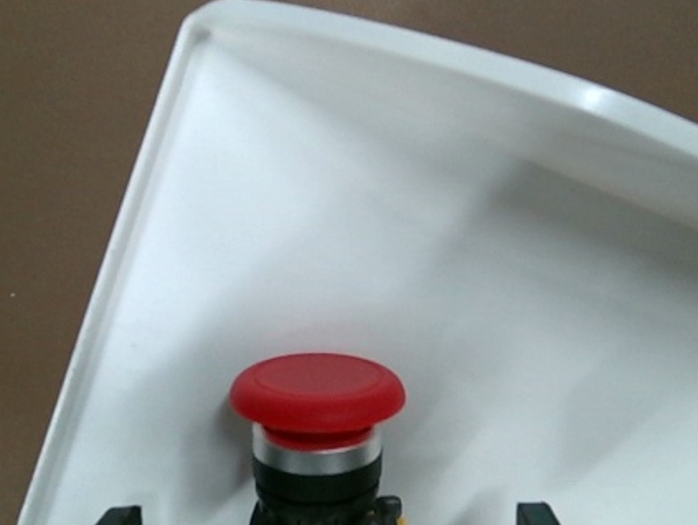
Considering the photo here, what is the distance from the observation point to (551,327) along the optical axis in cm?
16.7

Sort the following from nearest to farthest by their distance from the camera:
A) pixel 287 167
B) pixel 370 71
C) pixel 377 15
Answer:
pixel 370 71 < pixel 287 167 < pixel 377 15

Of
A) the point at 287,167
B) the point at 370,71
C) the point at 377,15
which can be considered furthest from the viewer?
the point at 377,15

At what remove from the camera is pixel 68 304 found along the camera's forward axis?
303 mm

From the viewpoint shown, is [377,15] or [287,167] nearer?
[287,167]

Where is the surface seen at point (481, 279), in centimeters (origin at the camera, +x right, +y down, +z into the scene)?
(3.4, 0.5, 16.4)

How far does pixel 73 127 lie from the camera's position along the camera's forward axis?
293 mm

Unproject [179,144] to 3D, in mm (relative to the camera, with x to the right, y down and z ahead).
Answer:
(-39, -27, 149)

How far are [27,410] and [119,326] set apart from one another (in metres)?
0.193

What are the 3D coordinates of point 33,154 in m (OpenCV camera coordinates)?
(-0.142, -0.049, 0.293)

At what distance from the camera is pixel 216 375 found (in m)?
0.159

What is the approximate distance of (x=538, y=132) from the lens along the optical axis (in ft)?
0.421

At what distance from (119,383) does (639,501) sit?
14.3 centimetres

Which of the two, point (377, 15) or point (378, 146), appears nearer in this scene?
point (378, 146)

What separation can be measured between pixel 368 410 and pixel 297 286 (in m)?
0.038

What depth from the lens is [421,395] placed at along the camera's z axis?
0.167 metres

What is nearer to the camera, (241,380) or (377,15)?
(241,380)

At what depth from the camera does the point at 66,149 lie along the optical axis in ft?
0.964

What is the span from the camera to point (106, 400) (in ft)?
0.509

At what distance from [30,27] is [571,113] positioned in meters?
0.263

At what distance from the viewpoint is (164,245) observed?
15.2 cm

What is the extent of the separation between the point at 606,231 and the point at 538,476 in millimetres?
70

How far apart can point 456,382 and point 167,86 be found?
4.01 inches
